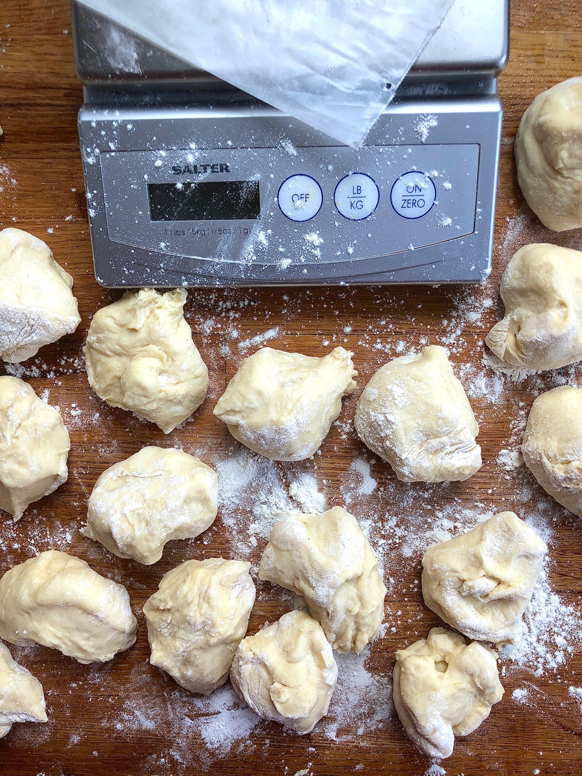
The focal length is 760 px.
Can you tell if the raw dough piece at pixel [147, 357] is more than 80 cm away from the camera? True or false?
False.
Range to the point at [516, 617]?
Close to 38.0 cm.
Judge whether the point at [580, 344] lies more than 20 cm away from the camera. True or false?
True.
Work out how far the scale display screen is from the camera's viewpoint.
It's roughly 34.8 cm from the lens.
Where along the depth axis is the point at [224, 20], counting from the camera?
It's 32.4 cm away.
The point at [416, 159] — depth?
It's roughly 34.1 cm from the lens.
Say how far the raw dough piece at pixel [147, 357] is from the point at [580, 344].
Approximately 20.8 cm.
